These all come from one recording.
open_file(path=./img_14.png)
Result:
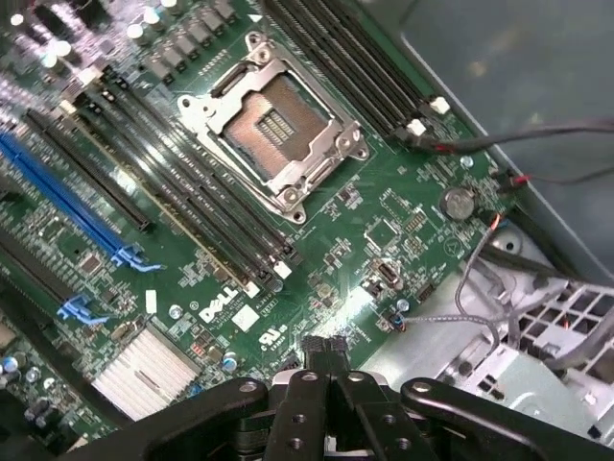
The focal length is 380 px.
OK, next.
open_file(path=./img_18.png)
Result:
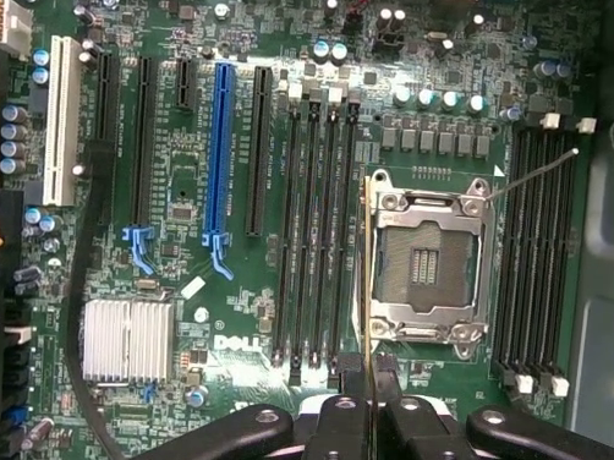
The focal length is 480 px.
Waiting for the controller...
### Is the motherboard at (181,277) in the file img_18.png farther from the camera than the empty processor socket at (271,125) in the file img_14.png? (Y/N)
Y

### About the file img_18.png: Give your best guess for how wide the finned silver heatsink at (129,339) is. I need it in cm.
4.6cm

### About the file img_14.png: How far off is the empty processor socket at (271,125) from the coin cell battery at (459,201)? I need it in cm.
12.8cm

